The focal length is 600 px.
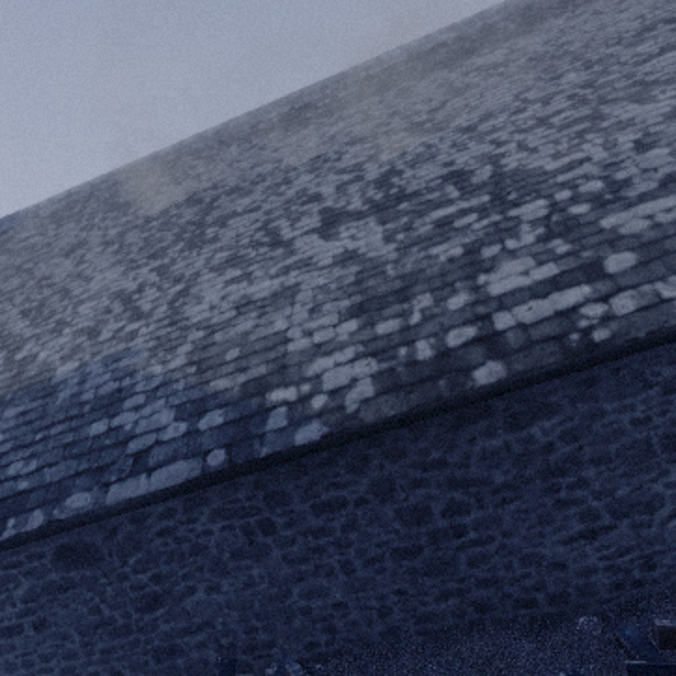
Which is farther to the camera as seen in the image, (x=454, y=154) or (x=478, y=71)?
(x=478, y=71)

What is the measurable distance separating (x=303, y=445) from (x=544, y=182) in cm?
471

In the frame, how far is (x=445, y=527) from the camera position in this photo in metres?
6.41

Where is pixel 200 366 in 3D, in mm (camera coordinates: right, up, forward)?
(-1811, -389, 8073)

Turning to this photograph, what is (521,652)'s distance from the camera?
5.79 metres

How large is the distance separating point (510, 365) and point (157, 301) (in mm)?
5815

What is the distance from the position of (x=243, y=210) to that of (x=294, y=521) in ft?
19.3

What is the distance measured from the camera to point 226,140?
13083mm

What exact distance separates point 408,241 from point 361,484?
133 inches

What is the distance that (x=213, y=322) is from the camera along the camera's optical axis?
8.61 meters

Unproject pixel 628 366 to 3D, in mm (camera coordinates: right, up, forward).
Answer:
(2954, -293, 5900)

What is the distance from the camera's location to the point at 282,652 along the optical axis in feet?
22.7

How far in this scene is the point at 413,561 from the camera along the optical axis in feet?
21.4

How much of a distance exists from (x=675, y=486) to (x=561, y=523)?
1.20 meters

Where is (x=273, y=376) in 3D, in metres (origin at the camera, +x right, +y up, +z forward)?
(-0.78, -0.47, 7.40)

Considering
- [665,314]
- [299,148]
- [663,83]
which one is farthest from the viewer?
[299,148]

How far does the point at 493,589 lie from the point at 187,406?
4.25 m

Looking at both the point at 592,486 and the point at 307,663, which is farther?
the point at 307,663

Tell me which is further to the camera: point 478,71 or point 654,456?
point 478,71

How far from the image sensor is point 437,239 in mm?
7877

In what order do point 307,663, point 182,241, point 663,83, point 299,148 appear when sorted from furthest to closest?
1. point 299,148
2. point 182,241
3. point 663,83
4. point 307,663

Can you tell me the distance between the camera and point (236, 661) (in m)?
7.06

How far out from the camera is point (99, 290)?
415 inches
